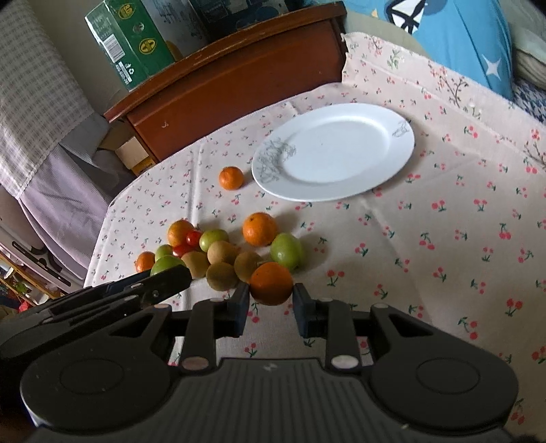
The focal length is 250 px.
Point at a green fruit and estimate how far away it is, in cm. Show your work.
Location: (287, 251)
Edge pixels: (273, 241), (303, 260)
Size in the image = sqrt((303 - 273)^2 + (260 - 241)^2) = 36 px
Actual size: about 3.0 cm
Depth = focal length * actual size / size in the image = 250 * 3.0 / 36 = 20.8 cm
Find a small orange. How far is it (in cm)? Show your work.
Location: (230, 179)
Edge pixels: (218, 178), (243, 178)
Size in the image = 243 - 218 = 25 px
Actual size: about 3.2 cm
Depth = focal length * actual size / size in the image = 250 * 3.2 / 25 = 32.0 cm
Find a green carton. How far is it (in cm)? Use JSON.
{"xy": [122, 34], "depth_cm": 28.1}
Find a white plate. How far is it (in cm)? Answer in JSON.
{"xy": [336, 151], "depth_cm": 28.6}
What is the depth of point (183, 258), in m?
0.237
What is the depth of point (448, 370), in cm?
4.4
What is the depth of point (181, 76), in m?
0.362
